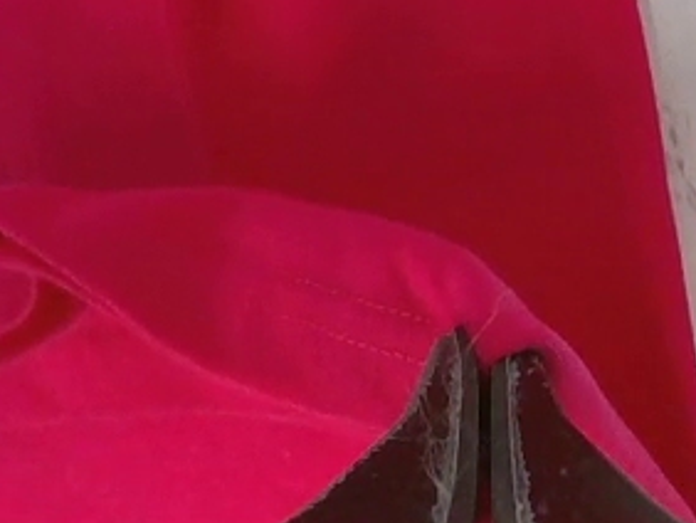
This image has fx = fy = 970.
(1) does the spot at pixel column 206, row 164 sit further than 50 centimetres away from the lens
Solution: no
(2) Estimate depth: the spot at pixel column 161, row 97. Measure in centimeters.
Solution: 28.0 centimetres
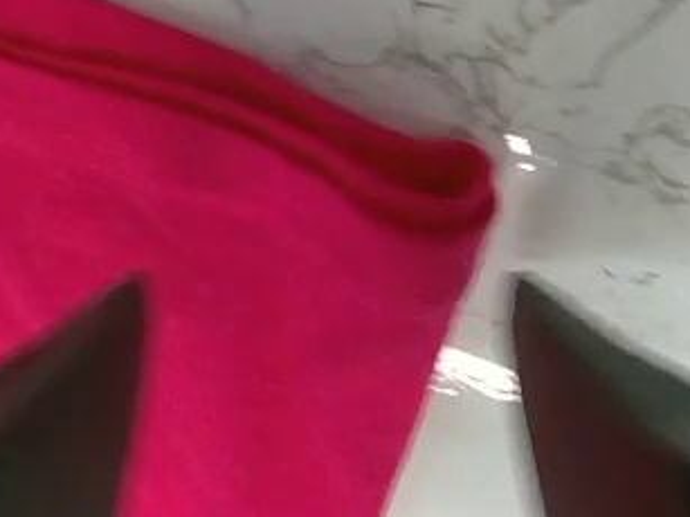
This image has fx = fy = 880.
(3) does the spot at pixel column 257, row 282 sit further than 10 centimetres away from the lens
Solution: yes
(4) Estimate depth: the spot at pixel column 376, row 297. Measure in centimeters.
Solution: 17.0 centimetres
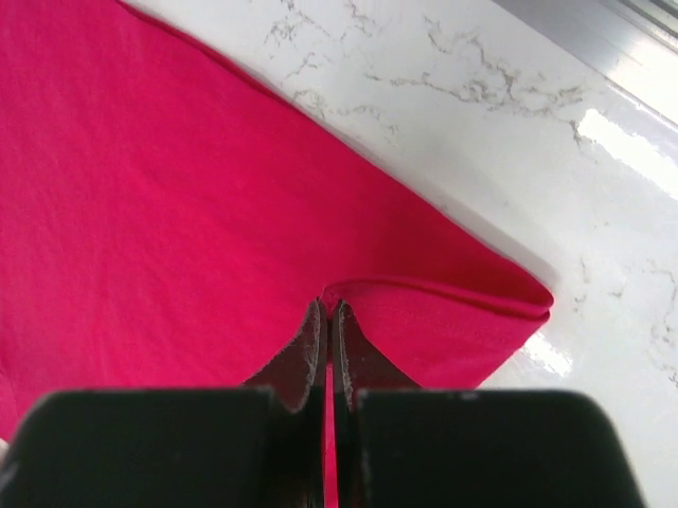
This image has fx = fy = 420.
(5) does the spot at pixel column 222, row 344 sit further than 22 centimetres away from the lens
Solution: yes
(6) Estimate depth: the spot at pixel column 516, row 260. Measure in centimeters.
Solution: 17.6 centimetres
